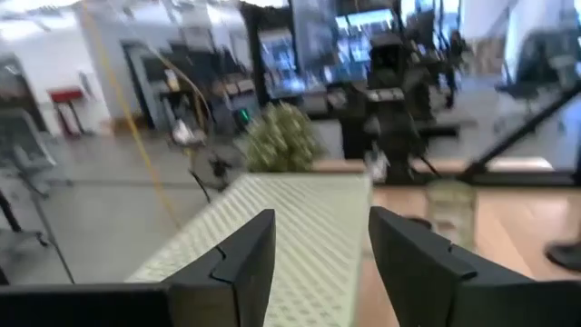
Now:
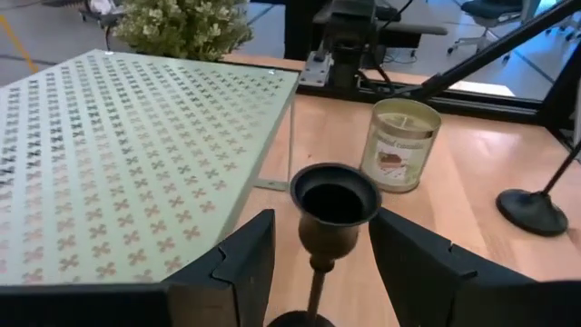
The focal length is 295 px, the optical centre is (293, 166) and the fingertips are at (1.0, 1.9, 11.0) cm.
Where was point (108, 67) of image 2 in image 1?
[259, 186]
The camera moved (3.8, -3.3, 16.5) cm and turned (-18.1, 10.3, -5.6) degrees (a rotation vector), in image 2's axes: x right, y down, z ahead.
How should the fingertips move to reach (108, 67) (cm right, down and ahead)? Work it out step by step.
In image 1: (259, 186)
Lens distortion: small
Corrected for the turn = (259, 186) rotated by (18.1, -10.3, 5.6) degrees = (204, 84)
Shift in x = 204 − 108 = 96 px
Pixels from centre = 204 − 293 = -89 px
Depth = (focal length × move right − pixels from centre × move ahead) ÷ shift = (295 × 3.8 − (-89) × 16.5) ÷ 96 = (1121 − (-1468.5)) ÷ 96 = 2589.5 ÷ 96 = 27.0 cm
Right of the camera ≈ -17.1 cm
Down from the camera ≈ -9.1 cm
From the fingertips = (right, down, depth) − fingertips = (-17.1, -9.1, 27.0) − (1.0, 1.9, 11.0) = (-18.1, -11.0, 16.0) cm
Would the fingertips close on that exact spot? no
